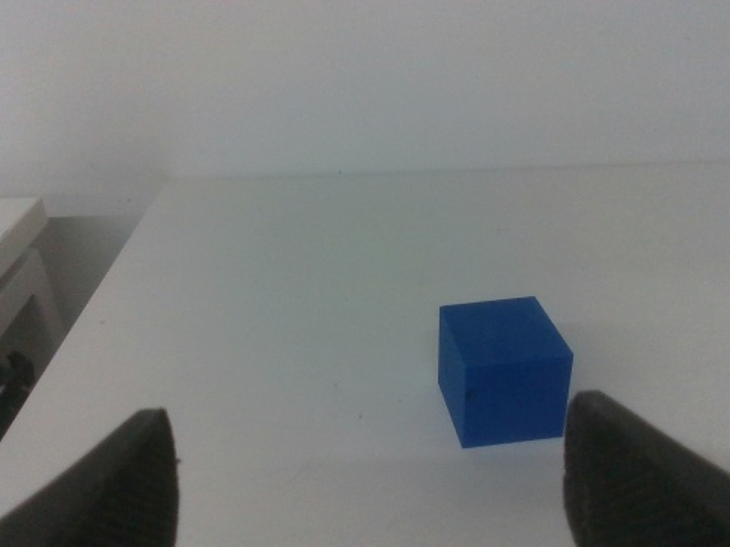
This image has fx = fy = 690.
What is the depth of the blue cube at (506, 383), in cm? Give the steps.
Physical span ≈ 6.8 cm
Edge pixels: (498, 301), (513, 440)
Span in the image = sqrt((513 - 498)^2 + (440 - 301)^2) = 140 px
Depth = focal length * physical span / span in the image = 690 * 6.8 / 140 = 33.5 cm
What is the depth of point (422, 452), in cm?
33.4
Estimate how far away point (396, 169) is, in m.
0.643
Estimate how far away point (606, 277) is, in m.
0.463
